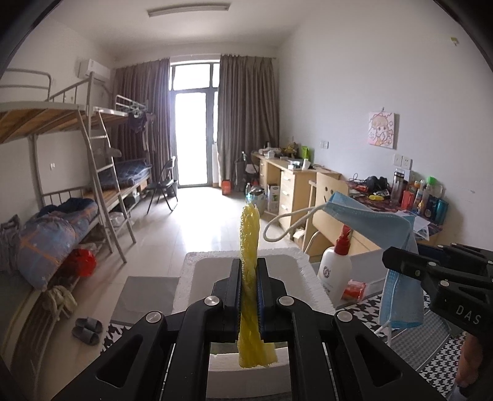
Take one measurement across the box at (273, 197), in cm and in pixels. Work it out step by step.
Actual size: about 38.2 cm
Endpoints: (273, 184), (273, 213)
Size in the image = 213 - 184 = 29 px
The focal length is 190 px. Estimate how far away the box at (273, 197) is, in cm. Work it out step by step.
Distance = focal length * actual size / size in the image = 190 * 38.2 / 29 = 250.3 cm
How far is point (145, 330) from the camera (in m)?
0.054
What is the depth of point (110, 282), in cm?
121.8
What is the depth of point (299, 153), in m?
2.668
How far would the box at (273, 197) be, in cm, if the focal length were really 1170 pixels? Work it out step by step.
Distance = focal length * actual size / size in the image = 1170 * 38.2 / 29 = 1541.2 cm
